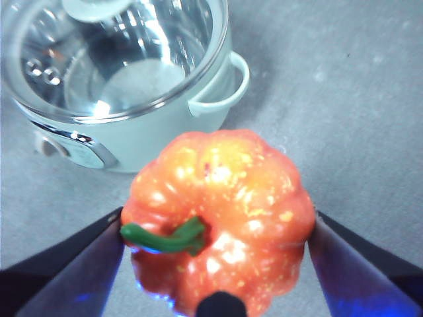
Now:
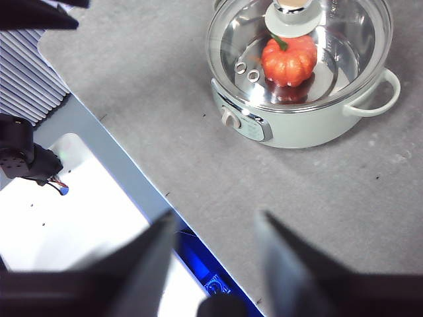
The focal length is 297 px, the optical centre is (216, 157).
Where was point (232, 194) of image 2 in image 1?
hidden
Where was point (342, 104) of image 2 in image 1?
[184, 100]
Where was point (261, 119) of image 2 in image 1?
[88, 139]
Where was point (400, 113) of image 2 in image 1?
[266, 106]
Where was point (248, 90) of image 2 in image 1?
[84, 108]
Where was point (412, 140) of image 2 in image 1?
[283, 133]
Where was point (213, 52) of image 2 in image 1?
[7, 62]
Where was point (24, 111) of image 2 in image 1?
out of view
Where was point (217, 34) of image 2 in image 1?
[14, 39]
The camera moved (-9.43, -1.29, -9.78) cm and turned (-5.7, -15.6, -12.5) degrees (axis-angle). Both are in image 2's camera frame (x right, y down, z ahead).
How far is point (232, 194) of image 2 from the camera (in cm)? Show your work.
Match in image 1: hidden, so can't triangulate
Depth ~ 48.3 cm
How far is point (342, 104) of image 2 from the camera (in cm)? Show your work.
Match in image 1: (184, 100)
Lens distortion: small
Corrected for the turn = (184, 100) rotated by (5.7, 15.6, 12.5) degrees = (282, 71)
Shift in x = 282 - 342 = -60 px
Pixels from centre = 282 - 216 = 66 px
Depth = (focal length * move right - pixels from centre * move ahead) / shift = (297 * (-9.43) - 66 * (-9.78)) / (-60) = (-2800.71 - (-645.48)) / (-60) = -2155.23 / (-60) = 35.9 cm
